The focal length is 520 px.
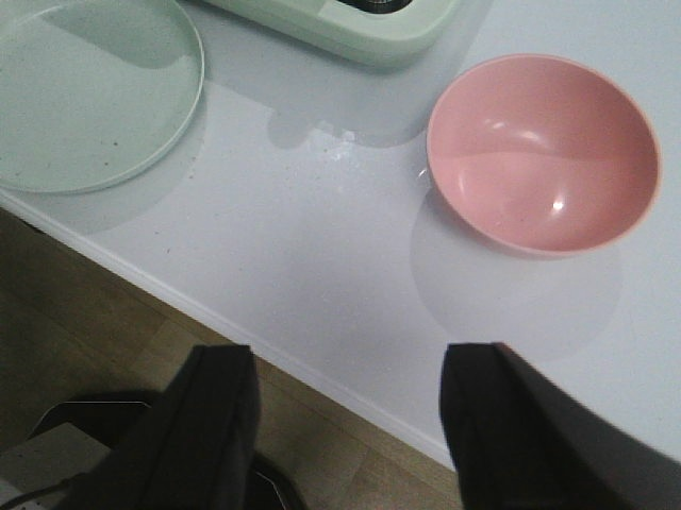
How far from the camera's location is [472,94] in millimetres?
323

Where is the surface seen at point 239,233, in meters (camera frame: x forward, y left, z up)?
(0.349, 0.065, 0.006)

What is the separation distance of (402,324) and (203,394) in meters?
0.25

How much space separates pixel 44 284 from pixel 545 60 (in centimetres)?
115.0

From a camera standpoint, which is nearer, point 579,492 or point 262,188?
point 579,492

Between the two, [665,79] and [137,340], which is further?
[137,340]

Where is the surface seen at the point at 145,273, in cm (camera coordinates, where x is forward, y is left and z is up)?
(33.9, 12.4, -2.0)

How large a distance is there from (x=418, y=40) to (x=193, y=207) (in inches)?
7.23

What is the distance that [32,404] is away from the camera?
1066 mm

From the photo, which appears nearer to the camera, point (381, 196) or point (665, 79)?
point (381, 196)

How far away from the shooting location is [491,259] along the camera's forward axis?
34.5cm

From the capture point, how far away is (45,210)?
354 mm

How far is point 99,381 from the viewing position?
108.2 centimetres

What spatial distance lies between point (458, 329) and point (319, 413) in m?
0.79

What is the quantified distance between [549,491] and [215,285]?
284mm

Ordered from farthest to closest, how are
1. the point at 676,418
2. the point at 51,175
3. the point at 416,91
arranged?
the point at 416,91, the point at 51,175, the point at 676,418

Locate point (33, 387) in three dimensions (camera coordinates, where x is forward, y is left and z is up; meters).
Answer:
(1.078, 0.620, -0.295)

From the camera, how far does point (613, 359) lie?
0.32m

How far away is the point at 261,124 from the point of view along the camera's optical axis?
1.239ft

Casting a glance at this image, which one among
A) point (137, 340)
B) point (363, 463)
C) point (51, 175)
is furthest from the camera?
point (137, 340)

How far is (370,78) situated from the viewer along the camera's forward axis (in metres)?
0.39

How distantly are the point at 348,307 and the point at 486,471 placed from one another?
9.93 inches

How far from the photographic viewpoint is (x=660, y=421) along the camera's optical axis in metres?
0.31
